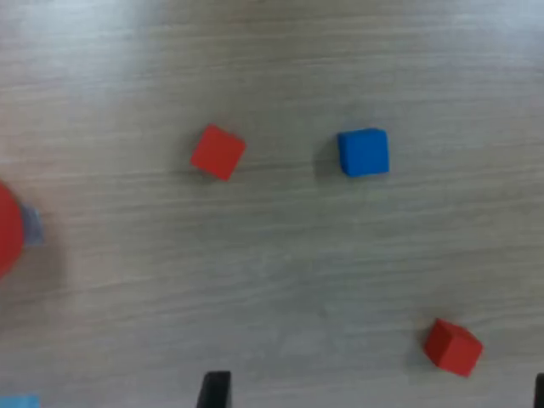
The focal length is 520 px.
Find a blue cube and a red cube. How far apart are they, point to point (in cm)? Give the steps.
Blue cube: at (365, 152), depth ≈ 31.6 cm
Red cube: at (218, 152), depth ≈ 30.9 cm
Offset across the image ≈ 8.8 cm
Depth offset = 31.6 - 30.9 = 0.7 cm
Distance = √(offset across the image² + depth offset²) = √(8.8² + 0.7²) = 8.8 cm
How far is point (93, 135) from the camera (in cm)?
32.5
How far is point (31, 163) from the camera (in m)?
0.326
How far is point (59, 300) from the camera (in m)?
0.347
